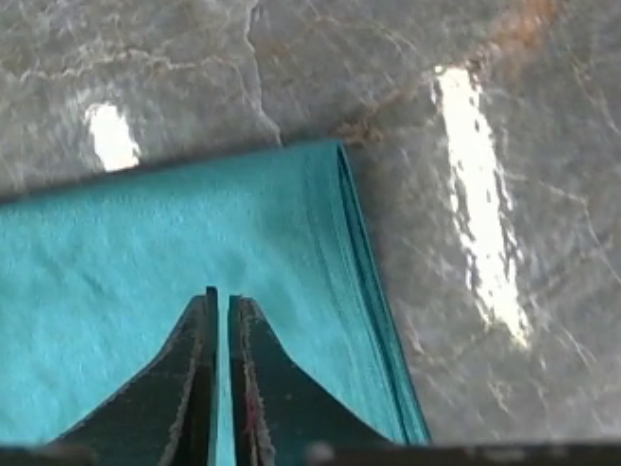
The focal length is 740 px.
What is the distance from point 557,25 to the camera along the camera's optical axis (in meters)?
0.171

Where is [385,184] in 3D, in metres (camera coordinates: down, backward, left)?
(-0.012, -0.186, -0.018)

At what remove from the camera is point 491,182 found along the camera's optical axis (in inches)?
7.24

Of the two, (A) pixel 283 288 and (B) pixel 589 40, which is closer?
(B) pixel 589 40

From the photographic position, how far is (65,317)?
8.01 inches

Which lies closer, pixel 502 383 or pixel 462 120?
pixel 462 120

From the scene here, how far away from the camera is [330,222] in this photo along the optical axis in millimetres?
188

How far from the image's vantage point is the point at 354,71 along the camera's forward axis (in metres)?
0.177

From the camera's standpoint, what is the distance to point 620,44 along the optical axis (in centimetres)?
17.2

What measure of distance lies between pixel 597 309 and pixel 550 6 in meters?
0.076

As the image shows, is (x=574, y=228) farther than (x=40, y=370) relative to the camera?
No

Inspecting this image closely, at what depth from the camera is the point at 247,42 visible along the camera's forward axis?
176mm

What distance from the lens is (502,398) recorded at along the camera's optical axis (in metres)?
0.203

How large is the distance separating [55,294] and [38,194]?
0.029 metres

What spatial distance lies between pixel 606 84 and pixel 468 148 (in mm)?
33

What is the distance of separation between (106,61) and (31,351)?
0.287 ft

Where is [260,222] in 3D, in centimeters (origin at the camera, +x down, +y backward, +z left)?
(-0.3, -19.0, 1.3)

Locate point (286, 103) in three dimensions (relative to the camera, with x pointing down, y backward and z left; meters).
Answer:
(-0.032, -0.181, 0.006)

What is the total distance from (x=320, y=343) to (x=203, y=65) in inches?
3.11

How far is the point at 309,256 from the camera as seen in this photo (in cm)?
19.2

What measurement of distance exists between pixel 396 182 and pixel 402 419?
6.6 centimetres
